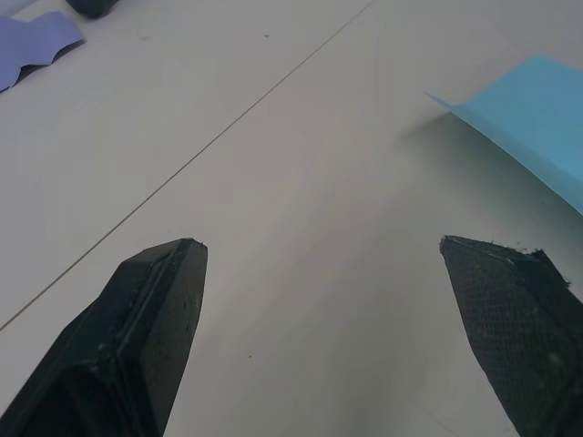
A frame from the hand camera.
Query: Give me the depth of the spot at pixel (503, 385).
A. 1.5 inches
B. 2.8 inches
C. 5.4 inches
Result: B. 2.8 inches
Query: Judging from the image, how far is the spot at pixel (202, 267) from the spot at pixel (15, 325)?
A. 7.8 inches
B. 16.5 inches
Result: A. 7.8 inches
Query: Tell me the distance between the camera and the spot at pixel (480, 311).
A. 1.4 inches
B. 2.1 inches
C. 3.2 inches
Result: C. 3.2 inches
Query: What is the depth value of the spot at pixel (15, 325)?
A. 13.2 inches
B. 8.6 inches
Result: B. 8.6 inches
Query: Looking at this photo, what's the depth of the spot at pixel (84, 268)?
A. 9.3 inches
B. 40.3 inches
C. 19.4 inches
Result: A. 9.3 inches
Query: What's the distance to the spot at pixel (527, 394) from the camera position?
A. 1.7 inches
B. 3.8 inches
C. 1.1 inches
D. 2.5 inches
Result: D. 2.5 inches
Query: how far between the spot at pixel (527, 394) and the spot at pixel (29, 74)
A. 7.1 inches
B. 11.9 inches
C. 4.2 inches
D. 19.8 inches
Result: D. 19.8 inches
